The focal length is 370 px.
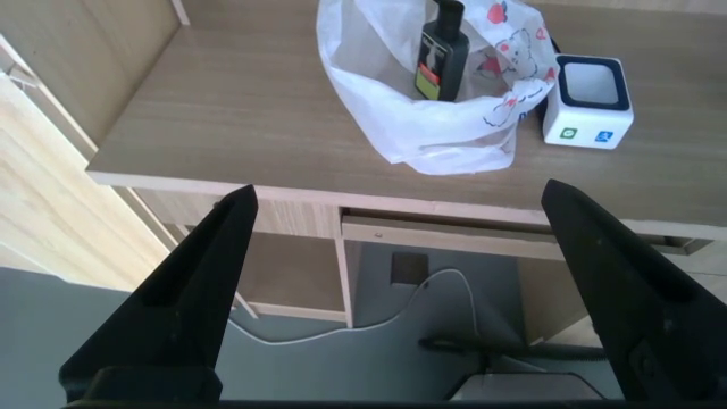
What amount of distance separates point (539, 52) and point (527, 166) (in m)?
0.145

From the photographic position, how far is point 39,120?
45.2 centimetres

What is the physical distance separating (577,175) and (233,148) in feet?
1.423

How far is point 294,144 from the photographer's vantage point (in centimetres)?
48.0

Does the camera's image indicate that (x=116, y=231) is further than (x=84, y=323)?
No

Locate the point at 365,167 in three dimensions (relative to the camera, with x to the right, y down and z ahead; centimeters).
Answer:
(1.0, -5.5, 46.1)

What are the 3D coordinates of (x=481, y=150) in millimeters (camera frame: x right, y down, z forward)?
(140, -70, 421)

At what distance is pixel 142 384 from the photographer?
67mm

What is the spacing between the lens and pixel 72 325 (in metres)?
1.096

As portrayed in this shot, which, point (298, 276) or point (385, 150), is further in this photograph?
point (298, 276)

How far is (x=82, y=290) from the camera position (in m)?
1.159

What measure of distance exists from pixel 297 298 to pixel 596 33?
0.859 meters

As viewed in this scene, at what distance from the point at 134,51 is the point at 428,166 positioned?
0.463 m

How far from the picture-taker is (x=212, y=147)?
18.81 inches

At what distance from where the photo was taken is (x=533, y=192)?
44.4 cm

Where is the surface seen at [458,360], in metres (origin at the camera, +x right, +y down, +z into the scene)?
(0.270, 0.396, 0.996)

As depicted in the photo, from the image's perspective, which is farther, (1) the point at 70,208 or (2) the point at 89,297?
(2) the point at 89,297

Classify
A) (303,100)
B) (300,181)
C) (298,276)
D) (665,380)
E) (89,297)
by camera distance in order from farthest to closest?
(89,297) > (298,276) > (303,100) > (300,181) > (665,380)

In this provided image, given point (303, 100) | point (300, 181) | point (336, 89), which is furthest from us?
point (303, 100)

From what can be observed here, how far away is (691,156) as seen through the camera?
48.1 cm

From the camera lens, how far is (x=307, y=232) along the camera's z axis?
1.850 ft

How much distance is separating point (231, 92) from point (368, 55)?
20.3 centimetres

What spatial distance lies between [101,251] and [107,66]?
0.462 m
